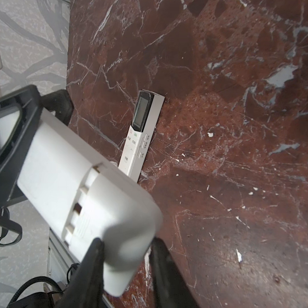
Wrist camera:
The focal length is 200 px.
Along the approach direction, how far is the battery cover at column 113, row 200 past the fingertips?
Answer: 0.3 inches
